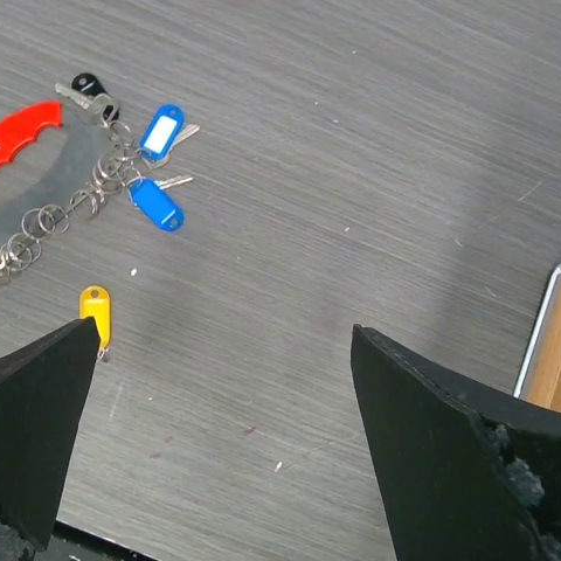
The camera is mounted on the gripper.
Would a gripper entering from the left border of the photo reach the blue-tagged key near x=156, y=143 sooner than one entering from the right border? yes
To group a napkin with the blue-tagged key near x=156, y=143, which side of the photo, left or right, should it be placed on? left
